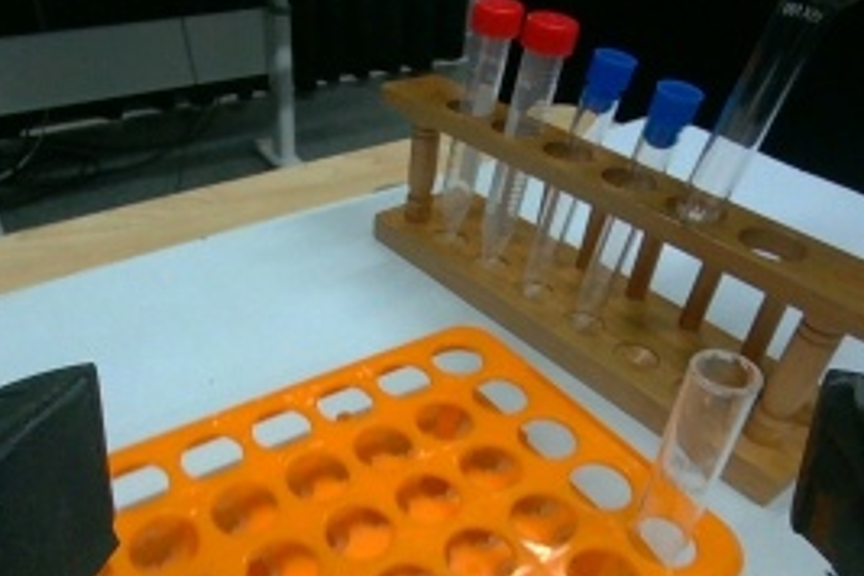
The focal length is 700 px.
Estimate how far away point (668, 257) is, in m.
0.392
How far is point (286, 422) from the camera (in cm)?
23.9
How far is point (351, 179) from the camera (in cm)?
49.7
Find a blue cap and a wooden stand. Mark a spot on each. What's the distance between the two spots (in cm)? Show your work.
Blue cap: pixel (677, 98), depth ≈ 24.2 cm
Wooden stand: pixel (855, 299), depth ≈ 21.4 cm
Offset in the image plane ≈ 8.4 cm
Depth offset = 24.2 − 21.4 = 2.8 cm
Total distance = √(offset in the image plane² + depth offset²) = √(8.4² + 2.8²) = 8.9 cm
